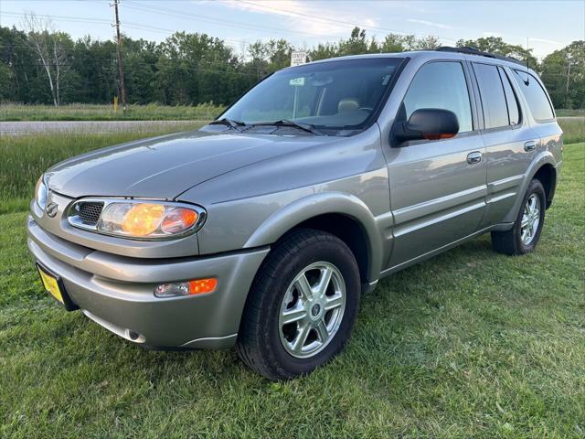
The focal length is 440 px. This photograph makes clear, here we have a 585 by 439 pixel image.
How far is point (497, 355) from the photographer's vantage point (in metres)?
2.52

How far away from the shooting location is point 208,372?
2.34 metres

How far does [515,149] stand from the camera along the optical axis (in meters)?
3.76

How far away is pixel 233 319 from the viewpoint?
196 centimetres

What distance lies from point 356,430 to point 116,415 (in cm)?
110

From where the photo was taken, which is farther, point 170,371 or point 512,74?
point 512,74

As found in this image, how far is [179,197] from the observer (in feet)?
6.02

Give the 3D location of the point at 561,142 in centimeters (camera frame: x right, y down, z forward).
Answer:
(284, -82, 464)

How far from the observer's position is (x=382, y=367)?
2383mm

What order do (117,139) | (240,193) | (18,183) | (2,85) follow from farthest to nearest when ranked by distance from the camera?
(2,85) → (117,139) → (18,183) → (240,193)

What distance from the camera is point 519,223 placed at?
4102 mm

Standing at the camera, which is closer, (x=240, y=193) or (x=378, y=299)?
(x=240, y=193)

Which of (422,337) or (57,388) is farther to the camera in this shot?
(422,337)

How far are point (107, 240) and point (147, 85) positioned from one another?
220 ft

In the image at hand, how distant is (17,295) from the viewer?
321 cm

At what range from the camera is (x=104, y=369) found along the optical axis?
2340 mm

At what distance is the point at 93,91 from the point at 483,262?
230 ft

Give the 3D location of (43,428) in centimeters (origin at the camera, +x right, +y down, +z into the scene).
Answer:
(-108, 91, 191)

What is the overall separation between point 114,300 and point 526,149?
3662 mm

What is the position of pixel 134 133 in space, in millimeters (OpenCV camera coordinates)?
(-3537, -1917, 9867)

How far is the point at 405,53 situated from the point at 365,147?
1057 millimetres

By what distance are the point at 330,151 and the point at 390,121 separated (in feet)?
1.81

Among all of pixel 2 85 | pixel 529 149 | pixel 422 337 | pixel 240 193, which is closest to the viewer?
pixel 240 193
